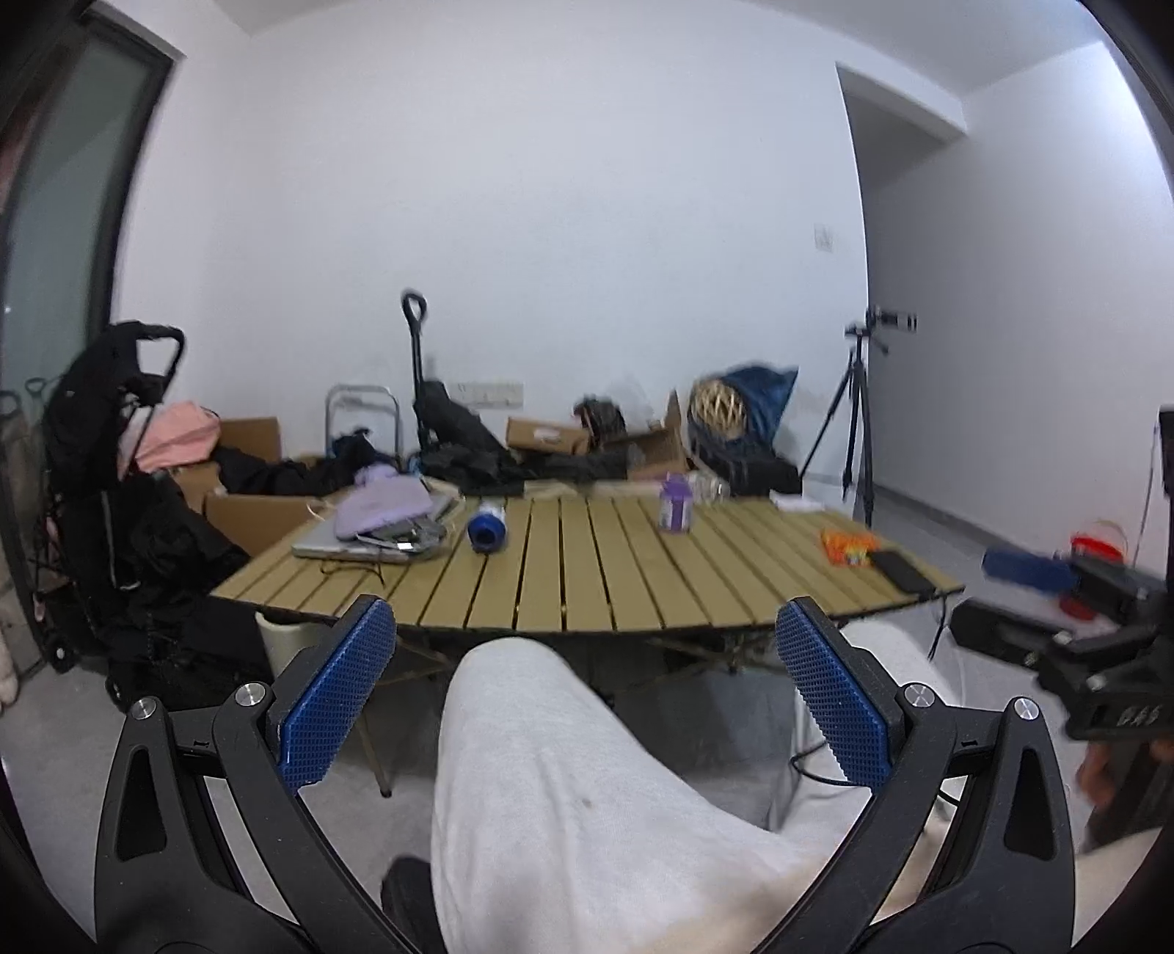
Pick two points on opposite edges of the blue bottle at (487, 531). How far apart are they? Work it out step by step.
Actual size ≈ 8.3 cm
Endpoints: (487, 503), (487, 553)
Size in pixels = 553 − 503 = 50 px
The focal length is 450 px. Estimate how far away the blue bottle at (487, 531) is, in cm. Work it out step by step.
Depth = focal length × actual size / size in pixels = 450 × 8.3 / 50 = 74.7 cm
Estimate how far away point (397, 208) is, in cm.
133.3
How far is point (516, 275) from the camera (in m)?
1.425
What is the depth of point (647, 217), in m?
1.423
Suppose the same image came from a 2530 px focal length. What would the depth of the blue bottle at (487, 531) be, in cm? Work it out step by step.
Depth = focal length × actual size / size in pixels = 2530 × 8.3 / 50 = 420.0 cm
